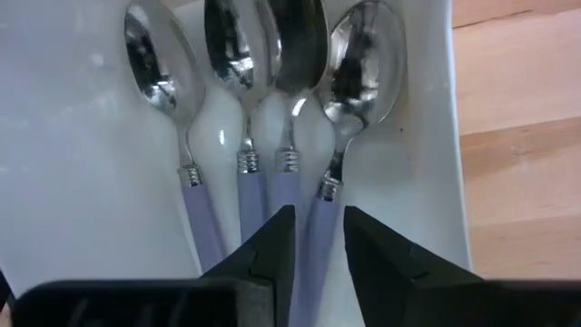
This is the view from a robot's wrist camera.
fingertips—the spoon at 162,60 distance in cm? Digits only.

10.3

